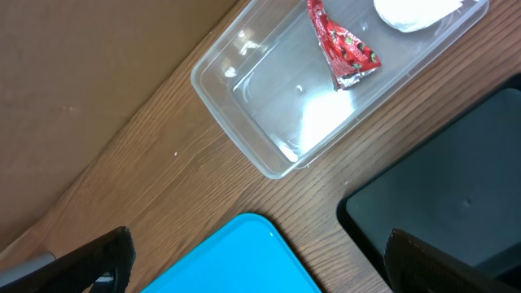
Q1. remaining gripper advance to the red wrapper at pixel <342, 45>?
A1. 32.1 cm.

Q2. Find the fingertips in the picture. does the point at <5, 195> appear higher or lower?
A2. Higher.

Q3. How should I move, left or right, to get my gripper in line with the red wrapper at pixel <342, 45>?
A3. Right.

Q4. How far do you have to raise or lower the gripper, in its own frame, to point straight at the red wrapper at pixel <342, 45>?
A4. Up by 4.6 cm.

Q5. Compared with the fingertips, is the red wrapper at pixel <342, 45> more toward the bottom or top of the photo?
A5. Top.

